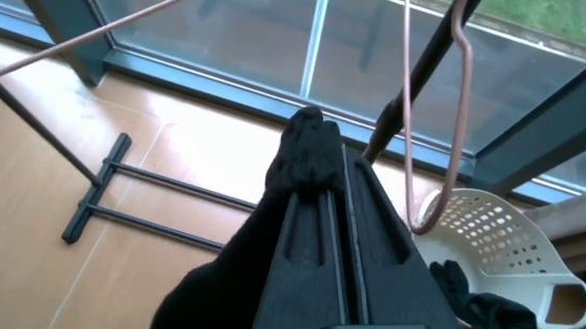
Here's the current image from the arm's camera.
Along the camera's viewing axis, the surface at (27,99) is 131 cm out.
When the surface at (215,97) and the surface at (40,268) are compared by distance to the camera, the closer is the surface at (40,268).
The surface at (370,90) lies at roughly 119 cm from the camera.
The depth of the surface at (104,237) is 111 cm.
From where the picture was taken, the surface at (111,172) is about 119 cm away.
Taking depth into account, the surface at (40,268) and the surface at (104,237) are 19 cm apart.
